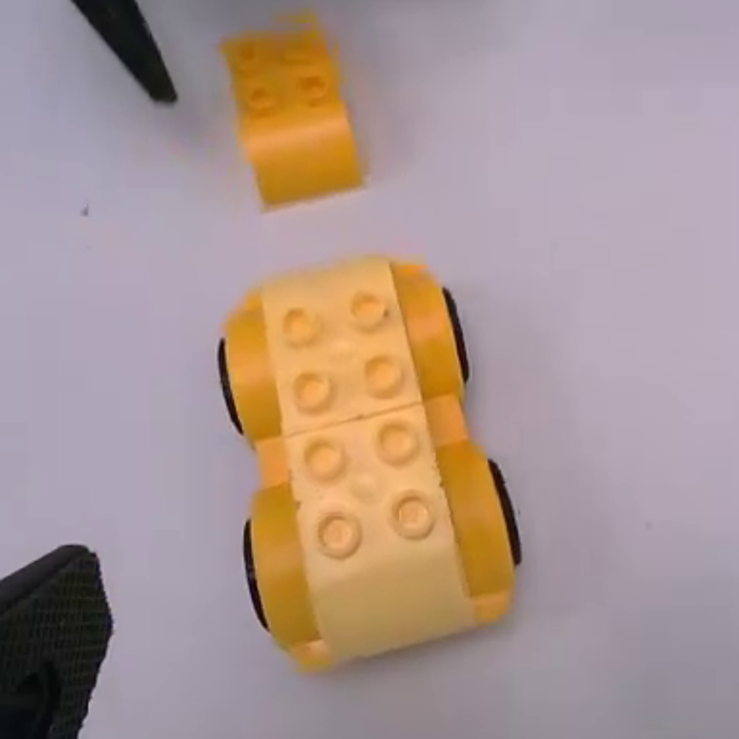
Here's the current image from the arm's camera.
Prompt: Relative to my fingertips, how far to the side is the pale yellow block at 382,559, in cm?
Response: left by 1.7 cm

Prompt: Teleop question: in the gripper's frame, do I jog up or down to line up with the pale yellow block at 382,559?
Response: down

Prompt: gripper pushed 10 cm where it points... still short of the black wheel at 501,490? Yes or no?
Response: no

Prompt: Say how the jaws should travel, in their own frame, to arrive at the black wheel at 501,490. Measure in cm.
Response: right by 0.9 cm / down by 4.1 cm / forward by 6.9 cm

